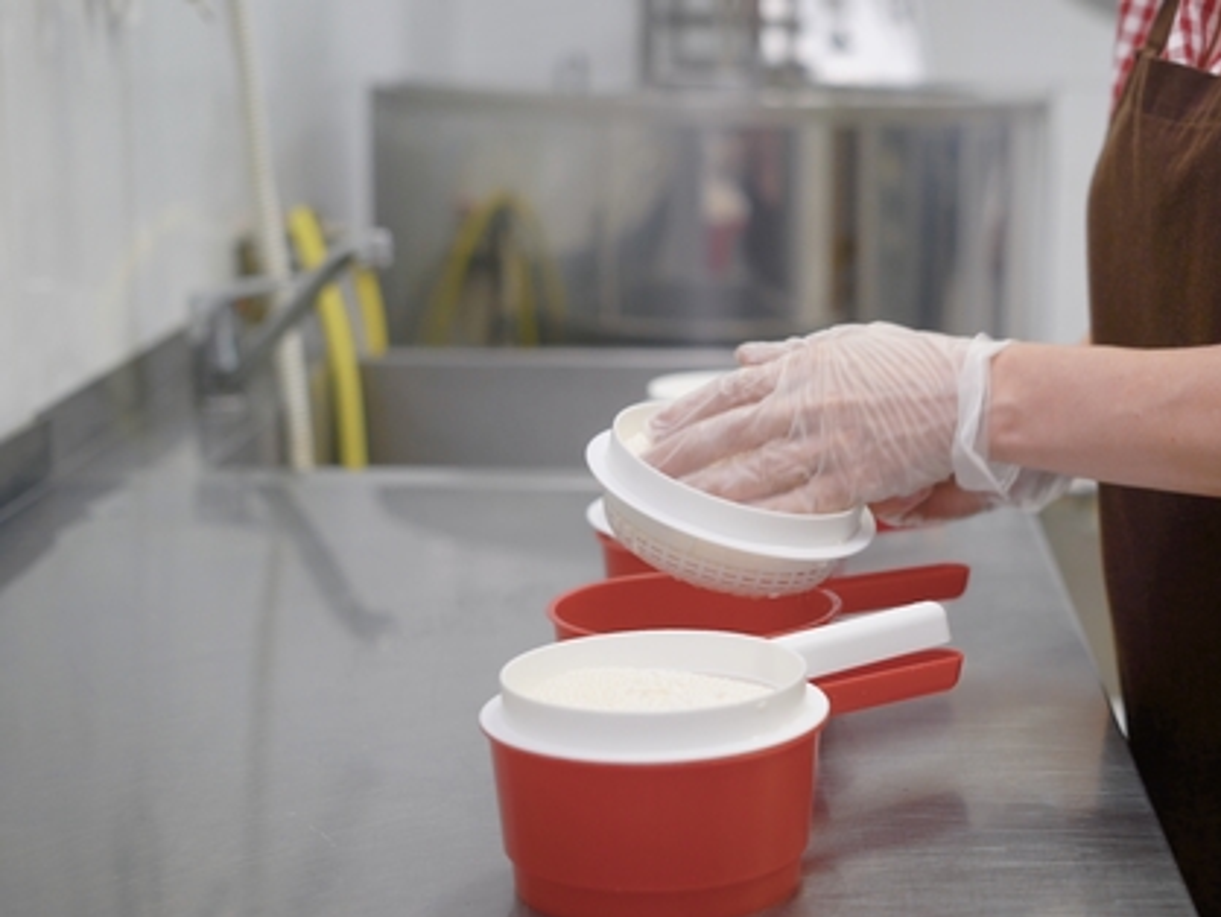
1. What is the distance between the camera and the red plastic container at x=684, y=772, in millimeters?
1182
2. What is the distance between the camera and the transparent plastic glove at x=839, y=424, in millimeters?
1445
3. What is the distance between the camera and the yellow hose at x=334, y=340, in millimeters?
2450
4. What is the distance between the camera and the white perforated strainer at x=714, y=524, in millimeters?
1369
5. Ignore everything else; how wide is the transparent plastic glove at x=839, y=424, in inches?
3.6
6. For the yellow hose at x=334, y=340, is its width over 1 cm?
yes
